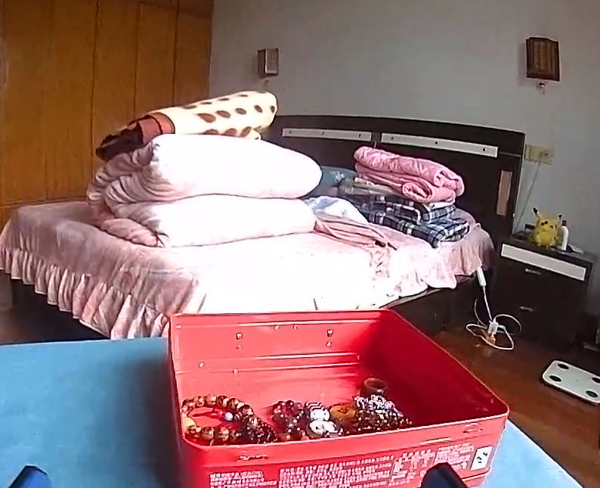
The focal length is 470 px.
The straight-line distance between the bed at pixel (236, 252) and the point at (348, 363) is 81 centimetres.
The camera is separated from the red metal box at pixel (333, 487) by 28 centimetres.
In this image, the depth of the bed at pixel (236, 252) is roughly 128 centimetres.
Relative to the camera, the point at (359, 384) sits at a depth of 48 centimetres.
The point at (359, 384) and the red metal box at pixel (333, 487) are 21 centimetres apart.
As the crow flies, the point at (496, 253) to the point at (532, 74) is 109 centimetres.
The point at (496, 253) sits 221 centimetres from the camera.
